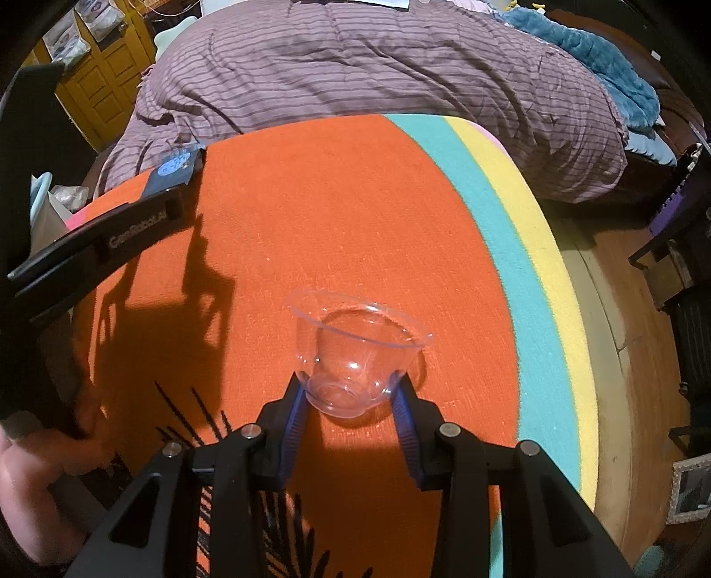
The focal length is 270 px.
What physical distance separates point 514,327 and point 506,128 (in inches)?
17.95

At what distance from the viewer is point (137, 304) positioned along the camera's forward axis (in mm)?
154

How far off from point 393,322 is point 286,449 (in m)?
0.09

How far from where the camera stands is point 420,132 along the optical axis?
0.19 metres

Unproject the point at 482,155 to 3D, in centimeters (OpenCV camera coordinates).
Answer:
(10.9, -12.7, 18.2)

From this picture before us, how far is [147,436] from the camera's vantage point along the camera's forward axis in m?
0.12

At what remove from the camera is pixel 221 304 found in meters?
0.15

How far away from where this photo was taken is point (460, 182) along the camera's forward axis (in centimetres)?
17.1

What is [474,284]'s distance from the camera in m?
0.14

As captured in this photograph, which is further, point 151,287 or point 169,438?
point 151,287

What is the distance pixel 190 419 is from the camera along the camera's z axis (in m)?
0.13

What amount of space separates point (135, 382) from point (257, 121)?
36.4 centimetres

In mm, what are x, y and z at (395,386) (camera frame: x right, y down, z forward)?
(18, 31, 105)

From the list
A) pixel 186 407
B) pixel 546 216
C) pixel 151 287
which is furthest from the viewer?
pixel 546 216

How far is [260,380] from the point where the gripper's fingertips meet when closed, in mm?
49

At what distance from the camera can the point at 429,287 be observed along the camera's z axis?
0.477ft

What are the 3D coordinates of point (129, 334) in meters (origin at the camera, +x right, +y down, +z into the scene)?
(-0.158, 0.019, 0.146)

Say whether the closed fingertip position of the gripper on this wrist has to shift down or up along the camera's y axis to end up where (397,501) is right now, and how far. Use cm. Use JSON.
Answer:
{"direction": "down", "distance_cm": 5.9}

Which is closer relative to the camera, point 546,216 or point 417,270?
point 417,270

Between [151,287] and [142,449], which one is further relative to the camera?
[151,287]

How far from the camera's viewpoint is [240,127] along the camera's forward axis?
311 millimetres

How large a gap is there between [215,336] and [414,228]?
5.29 inches

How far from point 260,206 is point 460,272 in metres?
0.14

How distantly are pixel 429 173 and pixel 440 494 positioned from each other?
0.20 m

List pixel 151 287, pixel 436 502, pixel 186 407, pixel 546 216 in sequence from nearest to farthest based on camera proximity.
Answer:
pixel 436 502 → pixel 186 407 → pixel 151 287 → pixel 546 216

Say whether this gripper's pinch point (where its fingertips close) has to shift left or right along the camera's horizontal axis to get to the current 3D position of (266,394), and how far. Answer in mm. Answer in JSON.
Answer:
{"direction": "left", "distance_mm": 45}

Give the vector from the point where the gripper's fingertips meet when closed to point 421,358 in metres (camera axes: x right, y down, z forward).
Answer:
(0.034, -0.011, 0.004)
